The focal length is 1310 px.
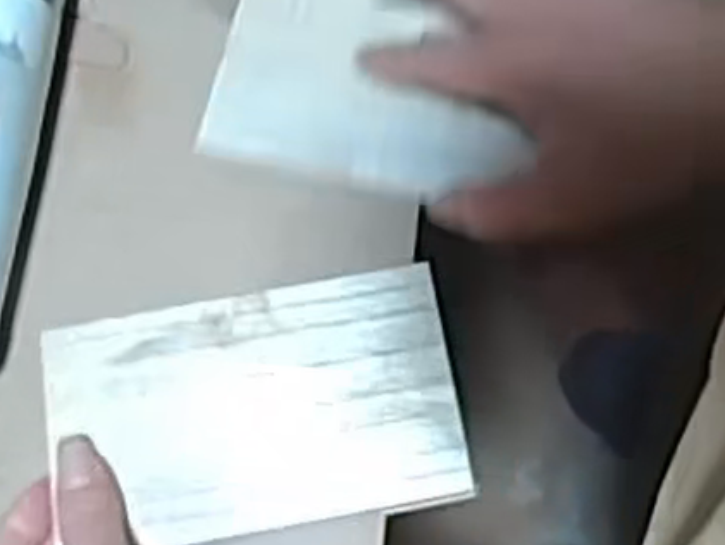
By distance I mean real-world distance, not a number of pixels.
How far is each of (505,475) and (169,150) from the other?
90.1 centimetres

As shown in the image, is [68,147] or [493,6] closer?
[493,6]

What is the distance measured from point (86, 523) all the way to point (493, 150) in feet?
0.727

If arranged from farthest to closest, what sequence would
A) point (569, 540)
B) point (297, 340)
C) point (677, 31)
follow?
1. point (569, 540)
2. point (297, 340)
3. point (677, 31)

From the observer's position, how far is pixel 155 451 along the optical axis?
524 mm

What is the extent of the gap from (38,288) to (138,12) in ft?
0.428

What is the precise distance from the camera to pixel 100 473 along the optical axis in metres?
0.504

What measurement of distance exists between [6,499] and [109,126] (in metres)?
0.160

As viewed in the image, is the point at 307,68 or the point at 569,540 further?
the point at 569,540

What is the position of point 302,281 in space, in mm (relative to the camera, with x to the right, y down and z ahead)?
(-25, 4, 544)

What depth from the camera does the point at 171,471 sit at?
1.702 ft

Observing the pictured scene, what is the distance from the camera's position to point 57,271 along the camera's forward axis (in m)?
0.552

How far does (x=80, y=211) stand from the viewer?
1.827 ft

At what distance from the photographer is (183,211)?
1.805 feet

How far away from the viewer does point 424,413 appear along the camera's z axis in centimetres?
51.6

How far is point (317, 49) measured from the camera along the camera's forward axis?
57.0cm

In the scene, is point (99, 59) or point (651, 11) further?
point (99, 59)

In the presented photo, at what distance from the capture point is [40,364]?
1.791 feet

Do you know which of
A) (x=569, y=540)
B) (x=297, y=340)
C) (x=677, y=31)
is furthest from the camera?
(x=569, y=540)

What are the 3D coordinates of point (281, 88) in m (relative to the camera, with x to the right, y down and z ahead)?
(-0.034, -0.078, 0.565)

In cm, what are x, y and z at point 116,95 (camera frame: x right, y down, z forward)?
(-10.5, -7.6, 57.5)

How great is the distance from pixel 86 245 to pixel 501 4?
0.646ft
